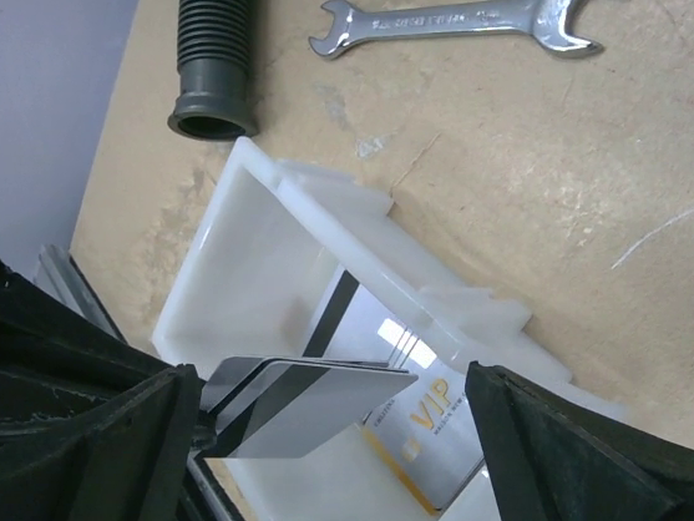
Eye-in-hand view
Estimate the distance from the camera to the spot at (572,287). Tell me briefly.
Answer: Around 219 mm.
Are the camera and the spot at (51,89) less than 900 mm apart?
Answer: Yes
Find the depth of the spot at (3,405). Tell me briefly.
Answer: 125 mm, roughly.
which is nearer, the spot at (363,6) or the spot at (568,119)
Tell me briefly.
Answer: Looks like the spot at (568,119).
